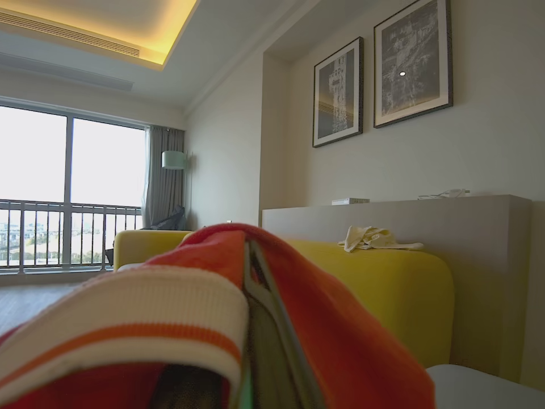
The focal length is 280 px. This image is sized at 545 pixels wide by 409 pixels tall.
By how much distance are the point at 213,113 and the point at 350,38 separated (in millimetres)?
1431

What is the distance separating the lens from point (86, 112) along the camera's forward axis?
109.46 inches

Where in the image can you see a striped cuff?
(146,329)

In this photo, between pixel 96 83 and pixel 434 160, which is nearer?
pixel 434 160

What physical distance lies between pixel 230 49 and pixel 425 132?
5.638ft

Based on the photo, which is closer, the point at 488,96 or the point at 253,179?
the point at 488,96

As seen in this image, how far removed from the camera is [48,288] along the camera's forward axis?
7.957ft

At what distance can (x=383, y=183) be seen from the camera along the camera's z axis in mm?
1565

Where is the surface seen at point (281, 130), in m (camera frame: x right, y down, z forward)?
(0.068, -0.568, 2.174)

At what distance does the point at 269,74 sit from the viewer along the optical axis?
216.3 cm

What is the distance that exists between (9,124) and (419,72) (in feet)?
11.922

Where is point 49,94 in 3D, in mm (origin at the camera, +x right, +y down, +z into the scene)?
(-2291, -1138, 2575)

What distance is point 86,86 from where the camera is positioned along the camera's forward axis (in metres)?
2.771

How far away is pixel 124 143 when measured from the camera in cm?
318.0

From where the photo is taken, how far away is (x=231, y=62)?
7.960 feet

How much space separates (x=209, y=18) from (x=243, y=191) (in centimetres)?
131.2

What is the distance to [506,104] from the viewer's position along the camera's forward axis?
3.845ft
